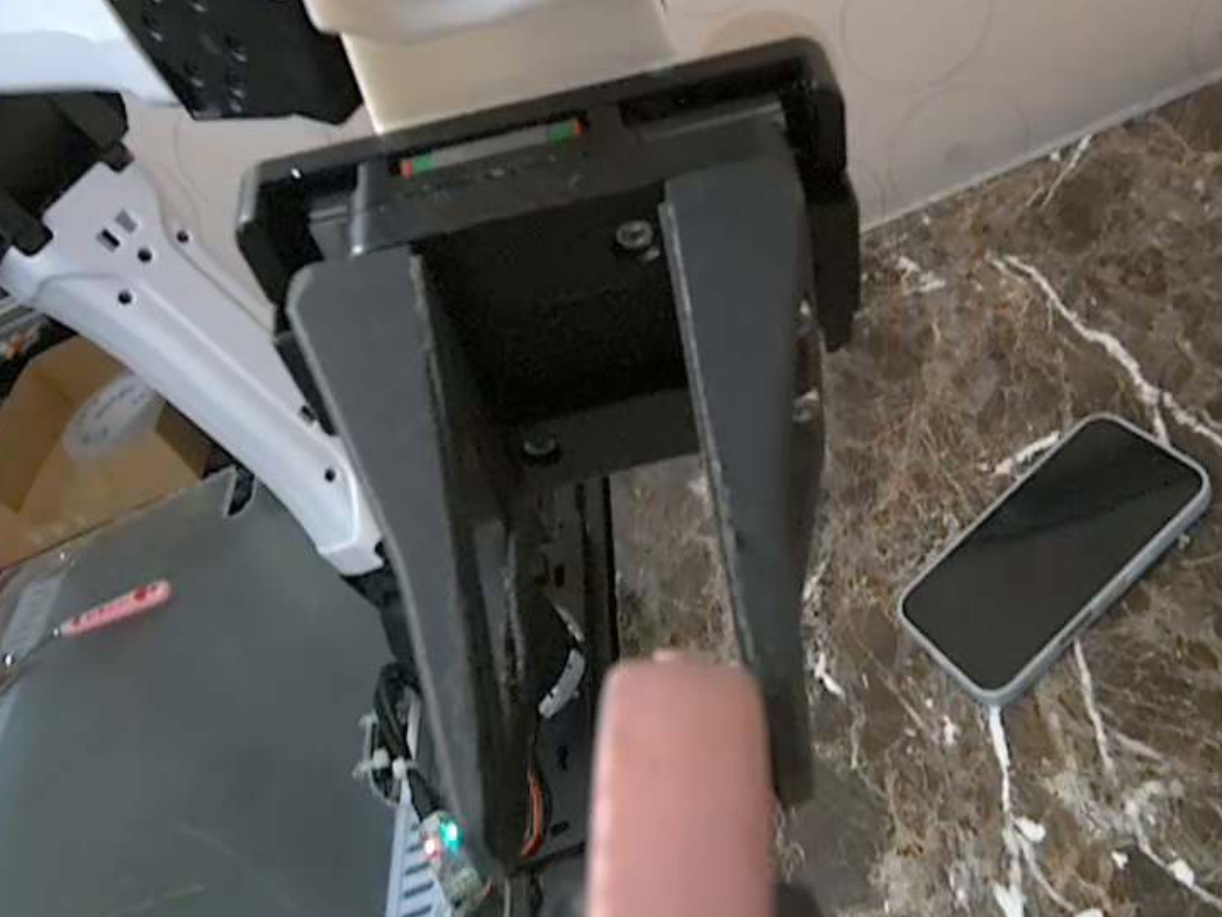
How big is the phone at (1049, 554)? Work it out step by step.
Real size ~ 15.3 cm
Edges: (940, 663), (1165, 441)
Size in pixels = sqrt((1165 - 940)**2 + (663 - 441)**2) = 316 px
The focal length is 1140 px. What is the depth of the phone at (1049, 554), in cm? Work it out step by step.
Distance from the camera = focal length * real size / size in pixels = 1140 * 15.3 / 316 = 55.2 cm
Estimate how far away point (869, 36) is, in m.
0.777
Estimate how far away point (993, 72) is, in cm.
80.2
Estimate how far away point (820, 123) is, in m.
0.188
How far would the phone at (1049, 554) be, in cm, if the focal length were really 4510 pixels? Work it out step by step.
Distance from the camera = focal length * real size / size in pixels = 4510 * 15.3 / 316 = 218.4 cm
